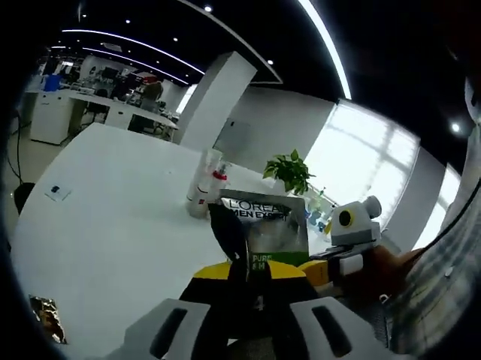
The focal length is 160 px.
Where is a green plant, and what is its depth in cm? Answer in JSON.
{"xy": [289, 169], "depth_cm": 111.9}
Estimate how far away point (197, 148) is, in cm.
282.9
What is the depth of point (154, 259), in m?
0.226
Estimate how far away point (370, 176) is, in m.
1.866
